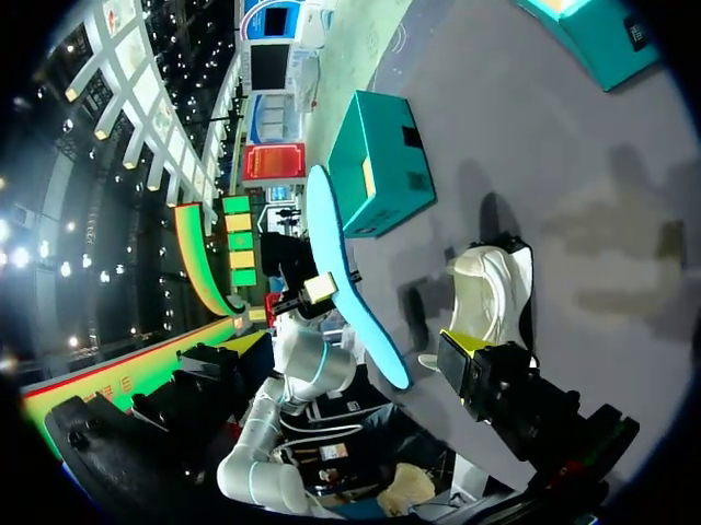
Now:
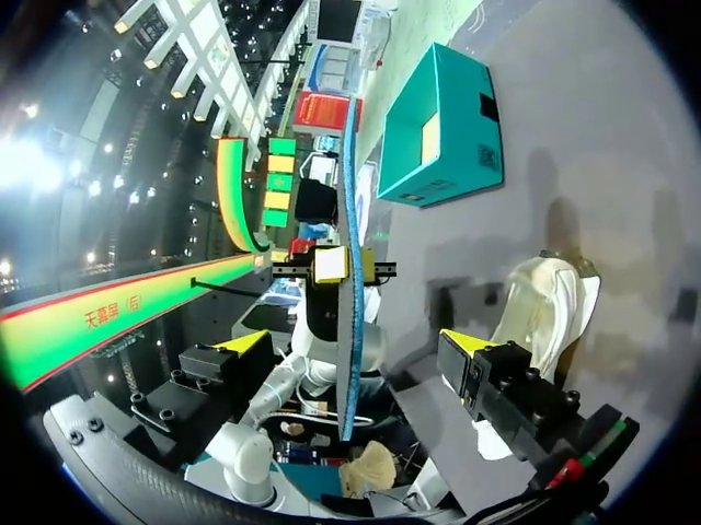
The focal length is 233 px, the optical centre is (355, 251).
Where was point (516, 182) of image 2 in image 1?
[446, 194]
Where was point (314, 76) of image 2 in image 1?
[255, 128]
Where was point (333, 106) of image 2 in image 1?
[278, 155]
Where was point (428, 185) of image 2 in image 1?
[375, 217]
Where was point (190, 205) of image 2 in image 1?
[159, 278]
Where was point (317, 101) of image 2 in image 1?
[261, 153]
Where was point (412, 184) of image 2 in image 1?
[361, 220]
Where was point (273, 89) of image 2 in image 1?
[217, 147]
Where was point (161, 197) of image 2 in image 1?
[130, 273]
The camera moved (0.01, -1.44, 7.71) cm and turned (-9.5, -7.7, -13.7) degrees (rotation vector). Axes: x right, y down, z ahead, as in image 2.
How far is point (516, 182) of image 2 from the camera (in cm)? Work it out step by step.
In image 1: (446, 194)
Lens distortion: too large to triangulate
Estimated depth ~ 30.6 cm
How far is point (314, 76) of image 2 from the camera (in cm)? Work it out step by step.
In image 1: (255, 128)
Lens distortion: too large to triangulate
Estimated depth ~ 601.0 cm
